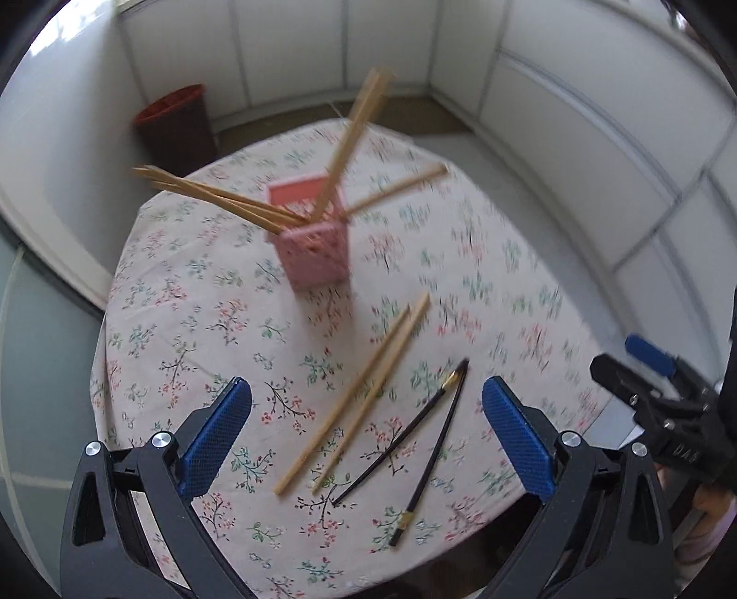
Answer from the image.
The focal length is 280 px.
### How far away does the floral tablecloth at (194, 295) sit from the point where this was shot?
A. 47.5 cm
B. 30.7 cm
B

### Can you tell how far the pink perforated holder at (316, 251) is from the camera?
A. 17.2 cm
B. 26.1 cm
B

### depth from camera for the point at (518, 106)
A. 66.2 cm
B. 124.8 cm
A

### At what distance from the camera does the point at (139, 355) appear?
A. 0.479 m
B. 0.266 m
B

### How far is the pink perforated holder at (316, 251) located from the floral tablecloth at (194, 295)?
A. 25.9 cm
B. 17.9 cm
B

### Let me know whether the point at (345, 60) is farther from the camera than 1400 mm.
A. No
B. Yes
A

